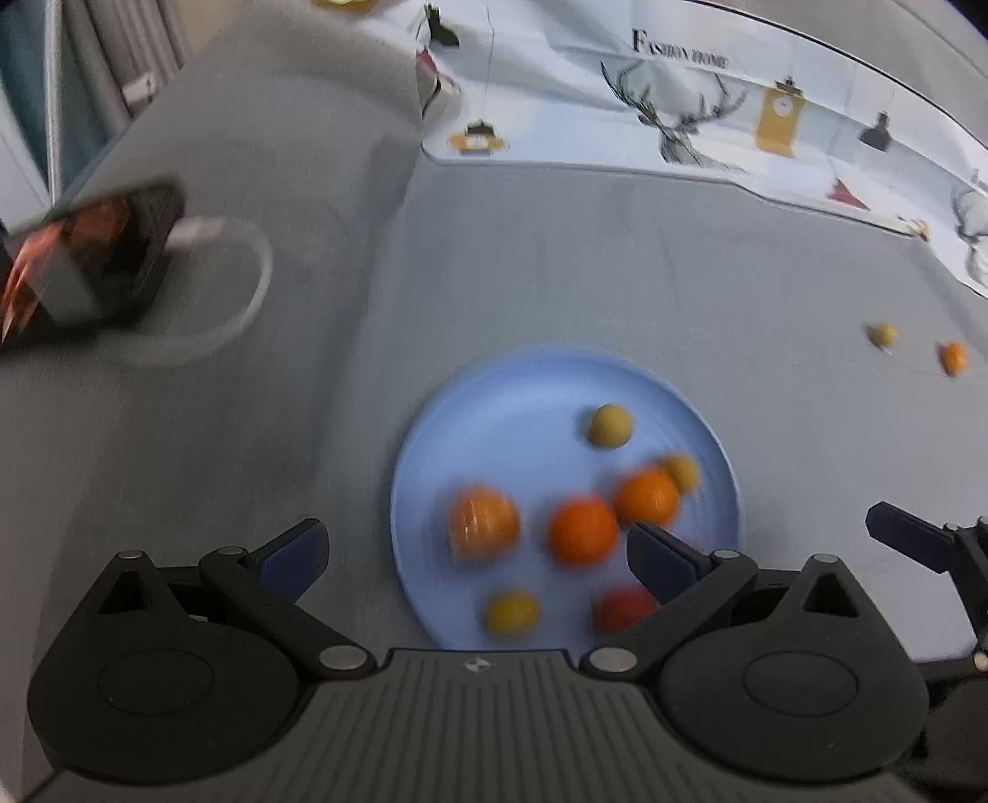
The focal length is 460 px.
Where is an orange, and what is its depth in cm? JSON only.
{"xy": [585, 530], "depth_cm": 22.1}
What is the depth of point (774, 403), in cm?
29.4
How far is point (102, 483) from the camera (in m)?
0.114
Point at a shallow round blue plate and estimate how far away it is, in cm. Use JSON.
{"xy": [509, 425], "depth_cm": 26.8}
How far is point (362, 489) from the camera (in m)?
0.246
